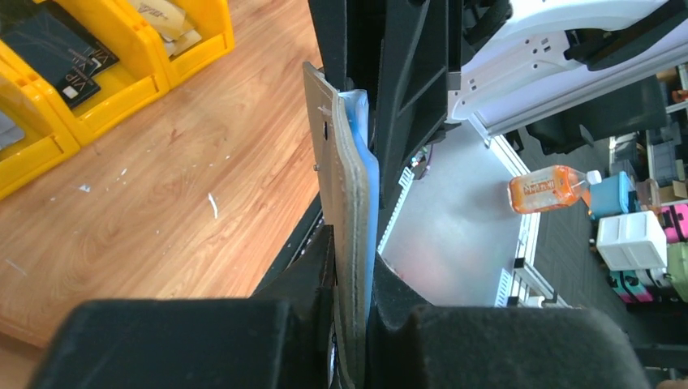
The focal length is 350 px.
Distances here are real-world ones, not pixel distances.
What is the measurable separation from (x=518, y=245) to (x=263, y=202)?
27.40 inches

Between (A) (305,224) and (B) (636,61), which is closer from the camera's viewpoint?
(A) (305,224)

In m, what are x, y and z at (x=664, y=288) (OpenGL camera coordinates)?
(3.081, -0.889, -3.390)

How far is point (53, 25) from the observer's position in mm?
376

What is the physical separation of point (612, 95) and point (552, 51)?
2295 mm

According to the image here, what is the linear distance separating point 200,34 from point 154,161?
0.654 ft

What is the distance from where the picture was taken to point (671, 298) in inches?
135.35

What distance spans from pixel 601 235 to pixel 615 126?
68.40 inches

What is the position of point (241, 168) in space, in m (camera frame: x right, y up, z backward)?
(-0.152, 0.042, -0.489)

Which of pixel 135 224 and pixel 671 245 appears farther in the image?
pixel 671 245

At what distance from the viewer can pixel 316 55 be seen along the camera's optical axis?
2.055 ft

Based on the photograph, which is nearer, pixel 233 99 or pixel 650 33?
pixel 650 33

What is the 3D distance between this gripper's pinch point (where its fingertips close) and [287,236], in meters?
0.372

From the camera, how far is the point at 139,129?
1.380ft

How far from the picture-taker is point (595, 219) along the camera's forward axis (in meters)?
3.664

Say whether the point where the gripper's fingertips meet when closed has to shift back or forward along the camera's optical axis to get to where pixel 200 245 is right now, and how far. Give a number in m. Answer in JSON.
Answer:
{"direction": "forward", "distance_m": 0.283}

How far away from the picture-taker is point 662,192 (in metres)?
3.824

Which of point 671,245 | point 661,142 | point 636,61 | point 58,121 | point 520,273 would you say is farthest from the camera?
point 661,142

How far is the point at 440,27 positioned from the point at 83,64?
1.345 ft

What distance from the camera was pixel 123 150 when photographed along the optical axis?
405mm

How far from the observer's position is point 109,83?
0.405 meters

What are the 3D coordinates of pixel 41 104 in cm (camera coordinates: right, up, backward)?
(-27.5, 8.3, -30.8)

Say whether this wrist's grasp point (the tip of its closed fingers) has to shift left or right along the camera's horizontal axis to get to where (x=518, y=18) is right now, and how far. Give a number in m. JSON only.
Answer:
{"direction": "right", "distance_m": 0.139}

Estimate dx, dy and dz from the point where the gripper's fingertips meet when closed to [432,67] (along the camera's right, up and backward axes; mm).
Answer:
(39, 80, -15)

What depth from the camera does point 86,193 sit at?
373 mm

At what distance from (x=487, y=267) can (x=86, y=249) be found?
2.413ft

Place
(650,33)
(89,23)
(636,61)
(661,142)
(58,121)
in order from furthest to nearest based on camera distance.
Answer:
(661,142)
(636,61)
(89,23)
(650,33)
(58,121)
